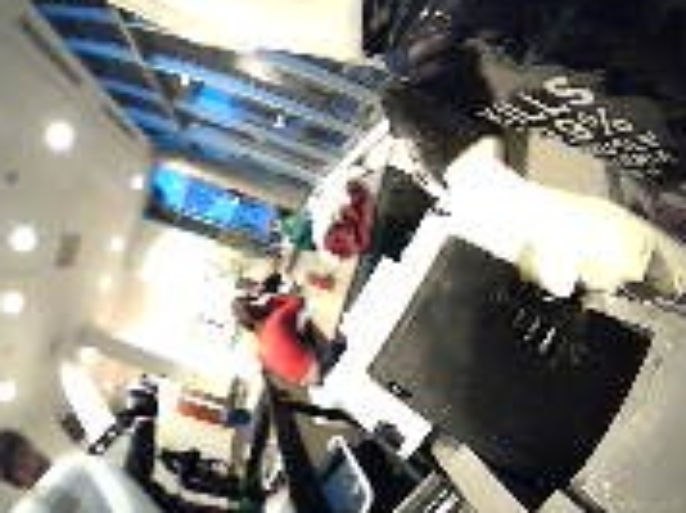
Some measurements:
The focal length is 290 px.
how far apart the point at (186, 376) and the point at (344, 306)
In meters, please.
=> 5.75 m.
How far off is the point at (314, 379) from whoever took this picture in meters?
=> 1.89 m.
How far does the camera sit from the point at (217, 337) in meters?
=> 5.89 m.
